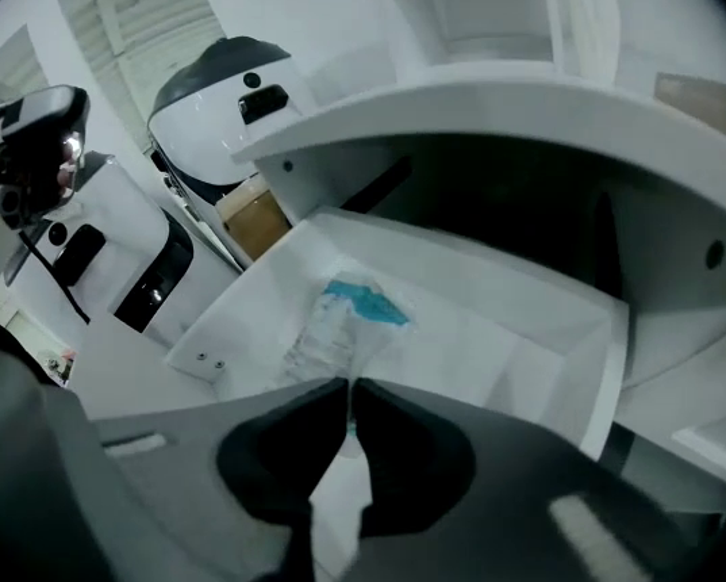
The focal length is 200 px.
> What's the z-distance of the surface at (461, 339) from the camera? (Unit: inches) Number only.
8.4
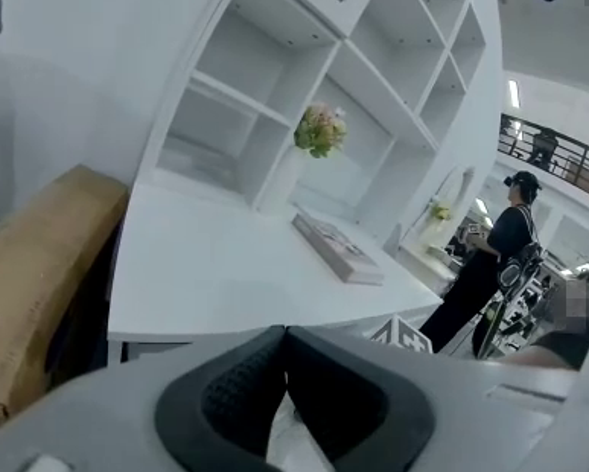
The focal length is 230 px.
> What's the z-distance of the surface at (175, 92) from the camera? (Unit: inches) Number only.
14.7
